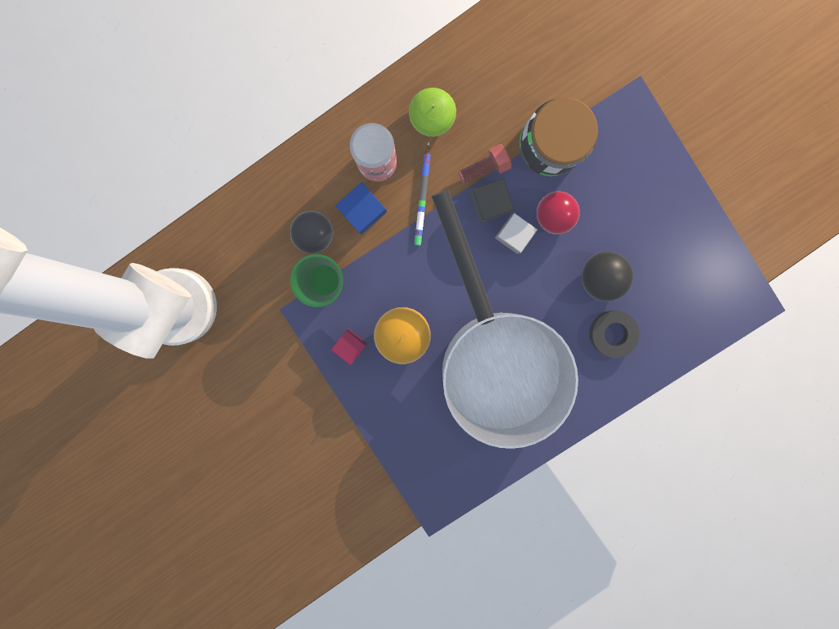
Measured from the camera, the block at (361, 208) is 94.7 cm away.
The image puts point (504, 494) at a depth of 167.7 cm.
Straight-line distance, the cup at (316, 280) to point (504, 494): 89.3 cm.
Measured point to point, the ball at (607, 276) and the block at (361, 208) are 33.1 cm apart.
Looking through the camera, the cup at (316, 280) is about 99.2 cm away.
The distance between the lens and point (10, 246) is 62.7 cm.
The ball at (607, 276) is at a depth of 93.3 cm.
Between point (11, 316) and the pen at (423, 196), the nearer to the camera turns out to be the pen at (423, 196).
